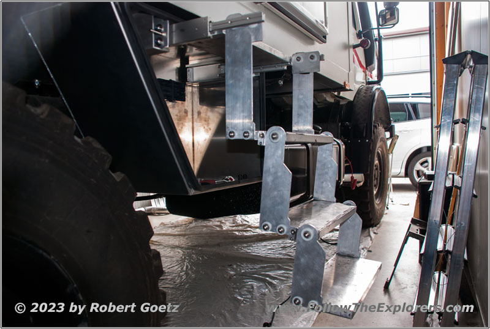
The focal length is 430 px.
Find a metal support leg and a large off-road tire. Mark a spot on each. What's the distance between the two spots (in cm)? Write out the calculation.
Metal support leg: pixel (437, 190), depth ≈ 269.9 cm
Large off-road tire: pixel (373, 182), depth ≈ 448.8 cm
Difference in the image plane ≈ 13.7 cm
Depth difference = 448.8 − 269.9 = 178.9 cm
Straight-line distance = √(difference in the image plane² + depth difference²) = √(13.7² + 178.9²) = 179.4 cm
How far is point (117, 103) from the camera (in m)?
2.042
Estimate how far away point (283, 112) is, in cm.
410.3
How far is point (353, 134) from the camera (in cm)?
422.9
